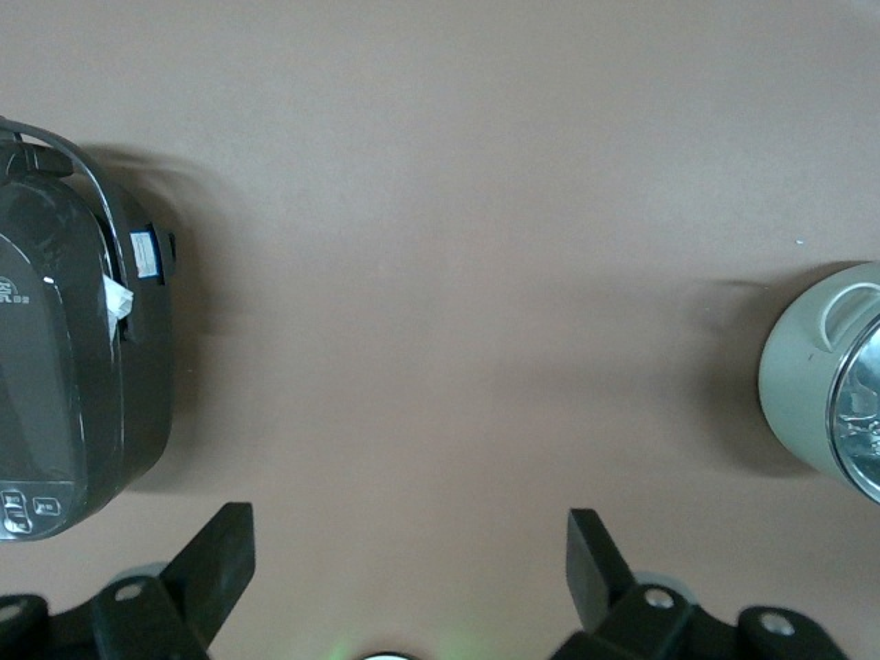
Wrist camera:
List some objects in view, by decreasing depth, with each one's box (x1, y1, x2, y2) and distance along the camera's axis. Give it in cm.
- light green electric pot: [759, 263, 880, 503], 50.9 cm
- black rice cooker: [0, 118, 175, 542], 45.7 cm

